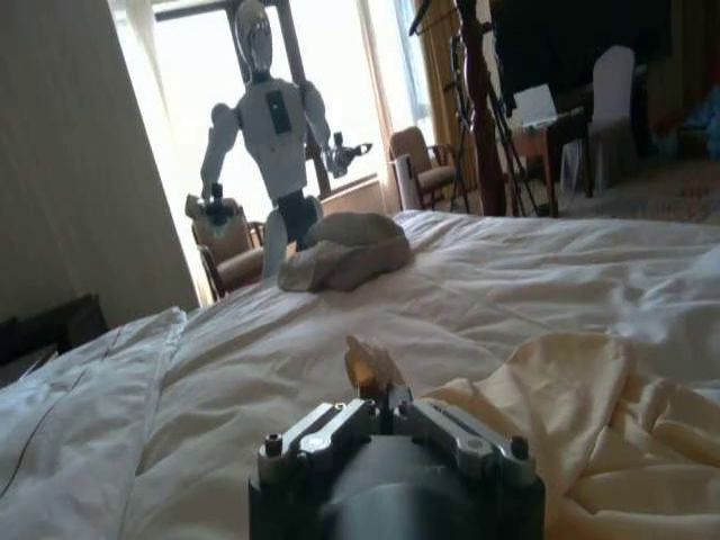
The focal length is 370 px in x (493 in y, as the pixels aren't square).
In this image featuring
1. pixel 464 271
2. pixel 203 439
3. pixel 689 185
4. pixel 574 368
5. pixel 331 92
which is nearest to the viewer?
pixel 574 368

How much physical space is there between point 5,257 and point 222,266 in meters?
1.38

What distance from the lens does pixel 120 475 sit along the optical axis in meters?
0.55

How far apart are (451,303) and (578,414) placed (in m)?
0.37

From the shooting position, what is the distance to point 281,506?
109 mm

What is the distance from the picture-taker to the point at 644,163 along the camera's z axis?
367.5 cm

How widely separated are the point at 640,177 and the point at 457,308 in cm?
362.0

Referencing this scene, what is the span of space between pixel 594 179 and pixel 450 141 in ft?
6.11

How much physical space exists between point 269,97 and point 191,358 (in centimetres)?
100.3

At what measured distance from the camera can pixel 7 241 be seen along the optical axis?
2479 millimetres

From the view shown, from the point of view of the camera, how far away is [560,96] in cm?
395.9

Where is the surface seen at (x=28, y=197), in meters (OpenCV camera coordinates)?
(-2.351, -0.392, 2.527)

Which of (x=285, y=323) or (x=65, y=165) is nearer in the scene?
(x=285, y=323)

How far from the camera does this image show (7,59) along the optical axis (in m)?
2.46

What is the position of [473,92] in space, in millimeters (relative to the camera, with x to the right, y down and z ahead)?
(407, -512, 1382)

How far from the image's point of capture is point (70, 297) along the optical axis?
8.624ft

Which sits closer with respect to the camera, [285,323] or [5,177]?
[285,323]

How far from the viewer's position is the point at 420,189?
3.84m

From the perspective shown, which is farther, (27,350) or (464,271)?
(27,350)

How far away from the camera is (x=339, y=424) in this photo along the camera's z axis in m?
0.14

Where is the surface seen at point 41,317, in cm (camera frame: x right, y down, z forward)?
(-212.5, 22.3, 236.8)

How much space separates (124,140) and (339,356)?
287.6 centimetres

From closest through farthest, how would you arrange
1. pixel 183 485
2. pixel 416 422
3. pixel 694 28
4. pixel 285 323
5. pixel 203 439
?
1. pixel 416 422
2. pixel 183 485
3. pixel 203 439
4. pixel 285 323
5. pixel 694 28
